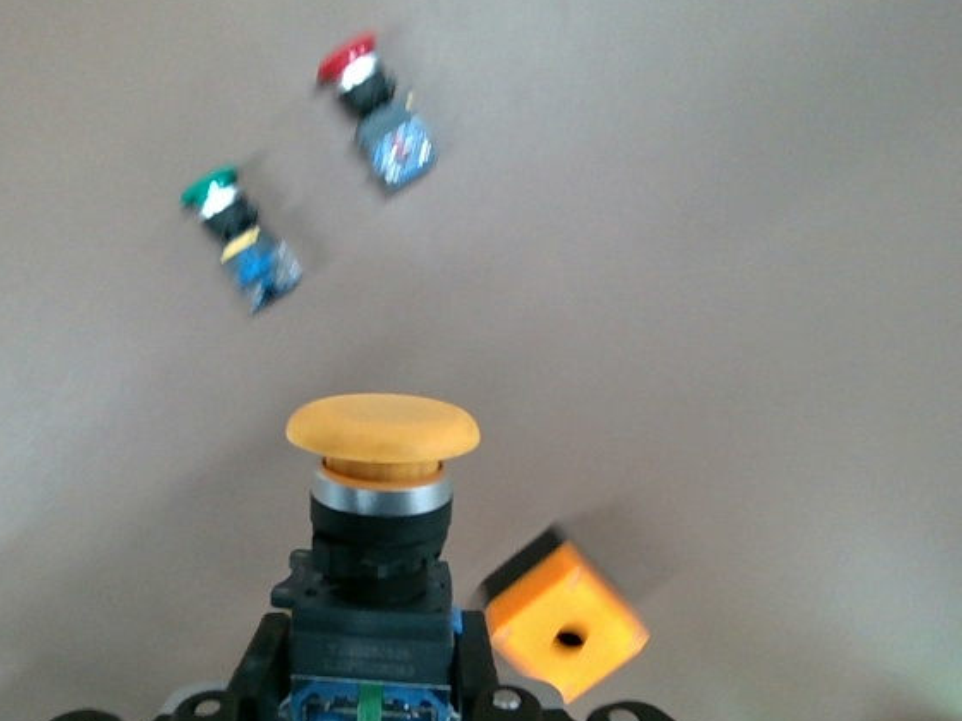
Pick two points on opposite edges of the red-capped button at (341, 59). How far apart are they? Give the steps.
Actual span ≈ 3.8 cm
Edges: (318, 78), (373, 34)
Span in the image = √((373 - 318)² + (78 - 34)²) = 70 px
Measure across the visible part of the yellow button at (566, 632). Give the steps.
Actual span ≈ 8.5 cm
Edges: (521, 577), (603, 677)
Span in the image = √((603 - 521)² + (677 - 577)²) = 129 px
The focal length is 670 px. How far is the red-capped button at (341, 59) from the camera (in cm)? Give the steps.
Depth = focal length × actual span / span in the image = 670 × 3.8 / 70 = 36.4 cm
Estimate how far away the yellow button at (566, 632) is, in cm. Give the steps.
Depth = focal length × actual span / span in the image = 670 × 8.5 / 129 = 44.1 cm
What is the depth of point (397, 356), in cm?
43.9
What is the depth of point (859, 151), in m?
0.408
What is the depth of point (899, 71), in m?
0.394
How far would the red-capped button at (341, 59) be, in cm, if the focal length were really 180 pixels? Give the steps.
Depth = focal length × actual span / span in the image = 180 × 3.8 / 70 = 9.8 cm
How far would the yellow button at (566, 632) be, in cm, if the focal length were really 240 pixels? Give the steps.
Depth = focal length × actual span / span in the image = 240 × 8.5 / 129 = 15.8 cm
